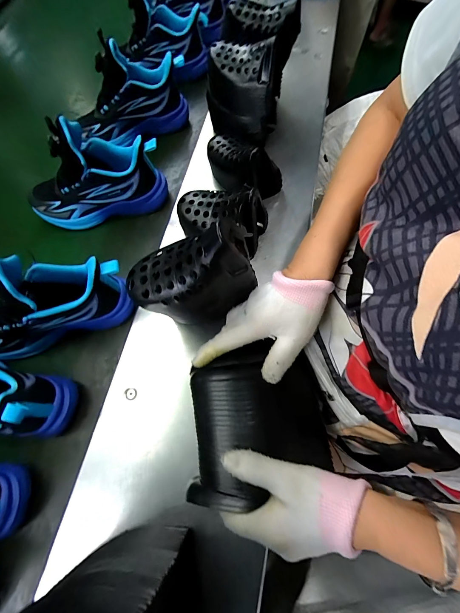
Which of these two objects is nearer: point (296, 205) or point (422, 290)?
point (422, 290)

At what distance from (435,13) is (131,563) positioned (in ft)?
1.782

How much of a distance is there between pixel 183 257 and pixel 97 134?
1.612 feet

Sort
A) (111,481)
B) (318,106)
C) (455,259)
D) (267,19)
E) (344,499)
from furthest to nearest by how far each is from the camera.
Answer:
(318,106)
(267,19)
(111,481)
(344,499)
(455,259)

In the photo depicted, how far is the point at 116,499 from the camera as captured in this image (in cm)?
33.2

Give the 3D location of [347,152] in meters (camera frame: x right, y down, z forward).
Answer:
(0.128, -0.167, 0.295)

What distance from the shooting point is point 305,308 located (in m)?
0.255

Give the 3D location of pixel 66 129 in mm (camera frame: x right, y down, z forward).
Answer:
(-233, -251, 385)

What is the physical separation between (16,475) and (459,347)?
46.7 centimetres

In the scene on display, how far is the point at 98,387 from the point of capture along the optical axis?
1.282 feet

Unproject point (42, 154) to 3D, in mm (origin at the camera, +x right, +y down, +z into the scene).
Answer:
(-866, -703, 1252)

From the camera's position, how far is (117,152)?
460 millimetres

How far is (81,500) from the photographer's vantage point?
338 millimetres

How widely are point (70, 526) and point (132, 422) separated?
0.433 feet

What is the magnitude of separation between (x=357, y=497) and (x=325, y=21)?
1013 mm

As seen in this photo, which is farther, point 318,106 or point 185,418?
point 318,106

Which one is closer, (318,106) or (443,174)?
(443,174)

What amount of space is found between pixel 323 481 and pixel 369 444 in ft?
0.315

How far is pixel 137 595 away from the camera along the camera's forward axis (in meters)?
0.195

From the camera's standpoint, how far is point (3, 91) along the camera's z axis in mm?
988

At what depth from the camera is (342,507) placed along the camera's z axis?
0.683 feet

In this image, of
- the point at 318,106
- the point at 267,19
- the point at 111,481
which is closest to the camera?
the point at 111,481

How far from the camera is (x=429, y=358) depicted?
0.471 feet
